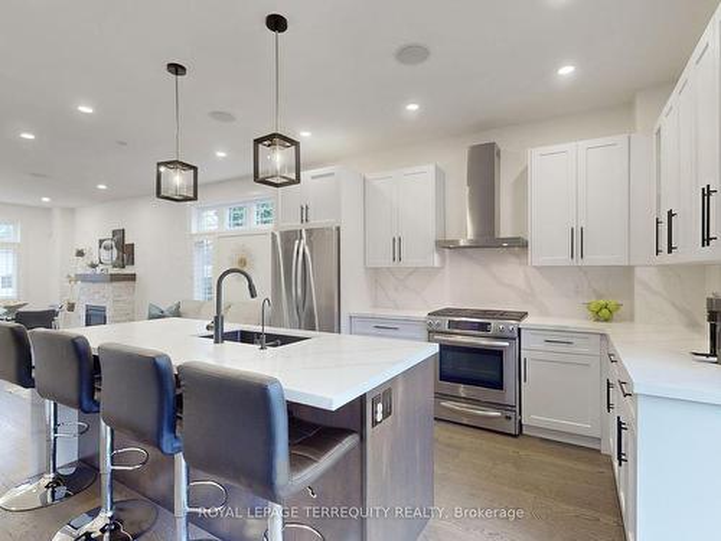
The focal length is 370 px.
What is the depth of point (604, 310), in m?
3.186
